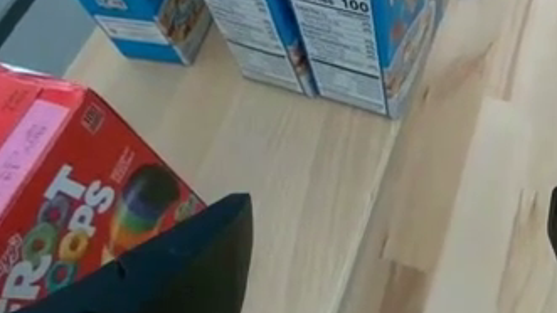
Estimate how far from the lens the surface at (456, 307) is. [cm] The camera is 36.0 centimeters from the surface at (456, 307).
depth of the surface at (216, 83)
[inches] About 11.9 inches from the camera.
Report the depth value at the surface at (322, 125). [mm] 276 millimeters, roughly.
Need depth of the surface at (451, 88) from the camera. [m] Its depth is about 0.436 meters.
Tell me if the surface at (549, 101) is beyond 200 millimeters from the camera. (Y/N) Y.
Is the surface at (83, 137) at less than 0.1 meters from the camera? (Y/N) N.
